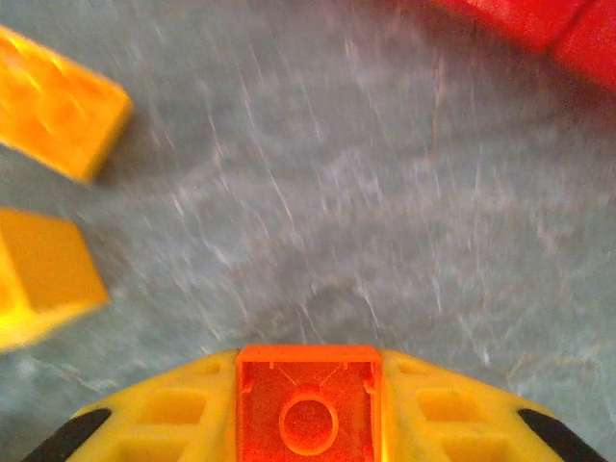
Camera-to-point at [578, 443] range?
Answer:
Depth: 0.055 m.
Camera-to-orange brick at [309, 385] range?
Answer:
Depth: 0.082 m.
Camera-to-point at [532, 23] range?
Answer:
Depth: 0.110 m.
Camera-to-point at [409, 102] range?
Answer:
Depth: 0.140 m.
